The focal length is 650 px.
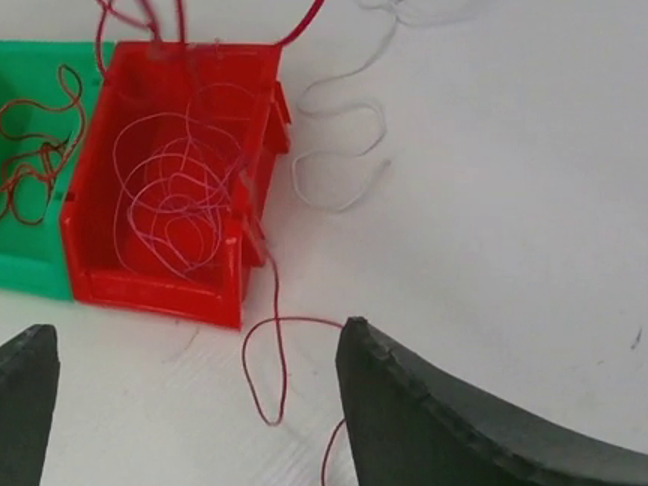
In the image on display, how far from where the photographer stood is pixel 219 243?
446 millimetres

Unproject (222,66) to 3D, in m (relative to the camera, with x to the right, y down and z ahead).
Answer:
(-0.068, -0.118, 0.430)

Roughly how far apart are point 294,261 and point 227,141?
9.8 cm

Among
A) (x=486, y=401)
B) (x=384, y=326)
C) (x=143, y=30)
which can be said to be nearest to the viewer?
(x=486, y=401)

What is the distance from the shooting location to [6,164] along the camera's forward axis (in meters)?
0.491

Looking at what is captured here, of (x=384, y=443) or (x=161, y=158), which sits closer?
(x=384, y=443)

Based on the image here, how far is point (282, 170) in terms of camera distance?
0.475m

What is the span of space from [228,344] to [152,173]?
141 millimetres

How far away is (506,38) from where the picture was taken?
19.55 inches

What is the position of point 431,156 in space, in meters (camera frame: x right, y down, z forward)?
(0.070, -0.059, 0.466)

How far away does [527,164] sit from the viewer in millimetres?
456

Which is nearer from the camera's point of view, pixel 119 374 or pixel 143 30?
pixel 119 374

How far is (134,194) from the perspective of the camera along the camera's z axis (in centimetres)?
46.1

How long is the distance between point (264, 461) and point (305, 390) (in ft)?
0.165

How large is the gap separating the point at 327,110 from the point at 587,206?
184mm

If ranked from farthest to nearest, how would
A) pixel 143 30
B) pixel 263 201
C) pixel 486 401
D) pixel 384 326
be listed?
1. pixel 143 30
2. pixel 263 201
3. pixel 384 326
4. pixel 486 401

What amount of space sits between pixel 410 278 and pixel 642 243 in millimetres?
136

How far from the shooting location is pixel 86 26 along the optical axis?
55.7 centimetres

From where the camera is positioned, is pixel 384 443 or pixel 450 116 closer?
pixel 384 443

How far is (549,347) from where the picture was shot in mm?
408

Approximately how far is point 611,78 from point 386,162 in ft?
0.511

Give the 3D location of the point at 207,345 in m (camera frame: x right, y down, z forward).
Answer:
(-0.079, 0.069, 0.429)

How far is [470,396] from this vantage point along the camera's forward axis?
0.338 ft
